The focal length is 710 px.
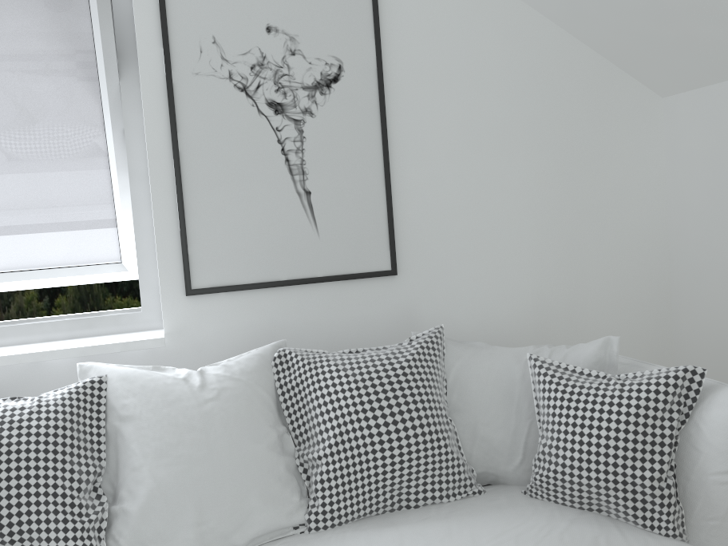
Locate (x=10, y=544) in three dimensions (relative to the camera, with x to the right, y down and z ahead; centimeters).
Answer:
(-82, 63, 165)

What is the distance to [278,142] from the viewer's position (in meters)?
2.33

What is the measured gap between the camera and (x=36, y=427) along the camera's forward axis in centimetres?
175

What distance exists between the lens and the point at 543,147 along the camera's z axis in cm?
263

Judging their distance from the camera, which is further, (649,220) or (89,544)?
(649,220)

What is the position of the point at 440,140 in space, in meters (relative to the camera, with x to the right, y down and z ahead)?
(0.27, -0.47, 2.51)

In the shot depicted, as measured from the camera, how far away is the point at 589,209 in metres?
2.70

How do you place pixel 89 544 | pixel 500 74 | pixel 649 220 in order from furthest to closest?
pixel 649 220 → pixel 500 74 → pixel 89 544

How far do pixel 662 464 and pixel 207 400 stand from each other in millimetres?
1153

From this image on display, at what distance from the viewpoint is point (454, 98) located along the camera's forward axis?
2514 millimetres

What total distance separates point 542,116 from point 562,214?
37 cm

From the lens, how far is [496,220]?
2.59m

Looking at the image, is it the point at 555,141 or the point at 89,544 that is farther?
the point at 555,141

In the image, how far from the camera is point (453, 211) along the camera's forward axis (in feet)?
8.32

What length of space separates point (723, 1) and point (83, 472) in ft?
7.22

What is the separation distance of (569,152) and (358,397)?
1338 millimetres

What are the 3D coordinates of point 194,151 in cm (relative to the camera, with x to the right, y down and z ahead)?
(-54, -39, 226)

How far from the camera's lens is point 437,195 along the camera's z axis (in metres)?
2.51

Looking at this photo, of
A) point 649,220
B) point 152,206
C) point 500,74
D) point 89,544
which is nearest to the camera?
point 89,544

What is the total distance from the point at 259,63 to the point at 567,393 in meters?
1.40

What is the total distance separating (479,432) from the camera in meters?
2.03

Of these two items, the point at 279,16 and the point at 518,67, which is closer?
the point at 279,16

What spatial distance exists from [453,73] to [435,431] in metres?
1.29
